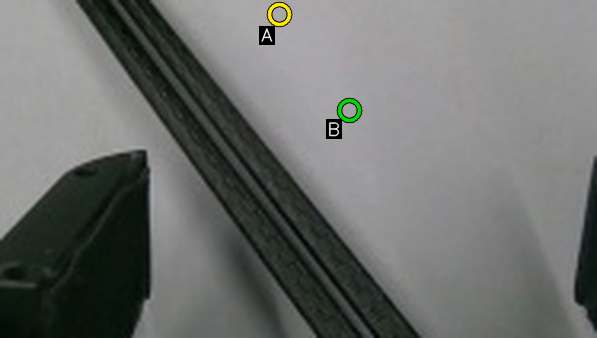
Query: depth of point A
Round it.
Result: around 5 in
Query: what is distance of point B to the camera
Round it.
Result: around 5 in
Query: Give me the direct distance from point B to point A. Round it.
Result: around 1 in
